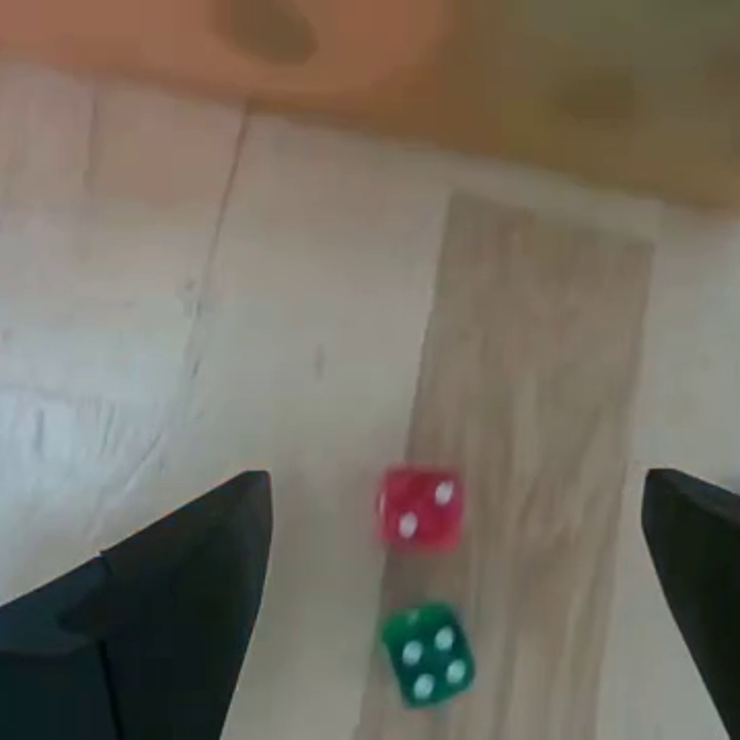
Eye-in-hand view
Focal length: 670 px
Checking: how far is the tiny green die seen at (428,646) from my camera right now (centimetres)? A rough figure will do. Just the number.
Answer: 11
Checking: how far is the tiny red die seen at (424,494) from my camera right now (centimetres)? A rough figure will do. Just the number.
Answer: 12
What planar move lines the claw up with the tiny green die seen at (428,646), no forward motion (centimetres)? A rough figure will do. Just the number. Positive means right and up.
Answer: (-1, -3)
